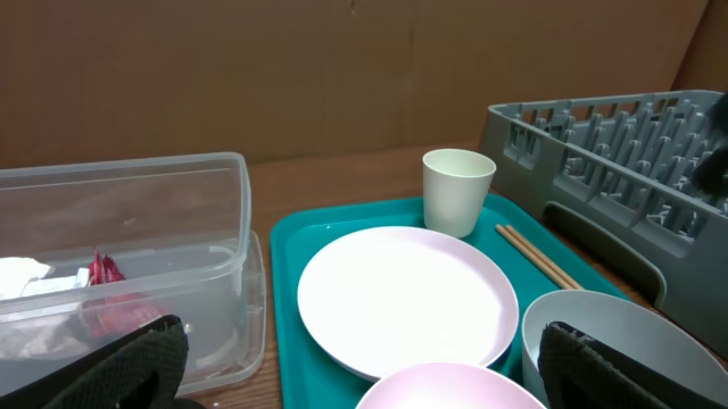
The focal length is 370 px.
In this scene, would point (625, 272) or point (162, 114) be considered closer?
point (625, 272)

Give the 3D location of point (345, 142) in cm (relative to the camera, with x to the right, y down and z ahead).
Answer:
(-3.5, -10.9, 63.9)

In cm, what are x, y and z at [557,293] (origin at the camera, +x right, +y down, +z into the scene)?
(14.8, 6.8, 28.2)

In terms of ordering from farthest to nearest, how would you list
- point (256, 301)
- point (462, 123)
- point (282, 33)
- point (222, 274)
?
point (462, 123), point (282, 33), point (256, 301), point (222, 274)

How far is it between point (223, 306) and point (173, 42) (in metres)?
0.418

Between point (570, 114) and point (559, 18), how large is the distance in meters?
0.188

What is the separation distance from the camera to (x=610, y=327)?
28.3 centimetres

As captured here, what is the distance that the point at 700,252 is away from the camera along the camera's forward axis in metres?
0.307

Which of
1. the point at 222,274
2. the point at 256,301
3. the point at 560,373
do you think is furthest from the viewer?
the point at 256,301

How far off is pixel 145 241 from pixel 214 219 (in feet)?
0.247

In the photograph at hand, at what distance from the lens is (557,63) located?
2.292 ft

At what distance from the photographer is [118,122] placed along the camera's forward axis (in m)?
0.518

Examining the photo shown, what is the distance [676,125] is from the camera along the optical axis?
2.131 ft

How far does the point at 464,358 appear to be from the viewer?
0.283m

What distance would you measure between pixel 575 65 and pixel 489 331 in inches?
25.08

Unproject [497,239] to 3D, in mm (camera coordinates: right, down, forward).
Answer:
(153, 39, 429)

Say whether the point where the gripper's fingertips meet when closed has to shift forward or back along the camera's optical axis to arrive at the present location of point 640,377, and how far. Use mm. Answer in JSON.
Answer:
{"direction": "back", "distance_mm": 30}

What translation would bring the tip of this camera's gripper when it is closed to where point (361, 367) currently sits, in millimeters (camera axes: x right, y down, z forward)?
(-2, 86, 176)

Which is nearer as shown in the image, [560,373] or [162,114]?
[560,373]

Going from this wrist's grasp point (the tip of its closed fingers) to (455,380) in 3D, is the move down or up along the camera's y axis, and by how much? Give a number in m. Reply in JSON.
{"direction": "down", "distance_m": 0.073}

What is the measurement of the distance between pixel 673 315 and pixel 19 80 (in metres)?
0.770

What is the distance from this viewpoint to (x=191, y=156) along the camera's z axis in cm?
35.3

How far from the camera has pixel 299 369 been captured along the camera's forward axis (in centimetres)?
27.3

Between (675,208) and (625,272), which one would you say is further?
(625,272)

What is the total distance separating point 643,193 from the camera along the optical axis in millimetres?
353

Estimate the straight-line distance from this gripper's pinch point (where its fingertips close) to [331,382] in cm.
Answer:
19.9

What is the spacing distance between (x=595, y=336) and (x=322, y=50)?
1.618ft
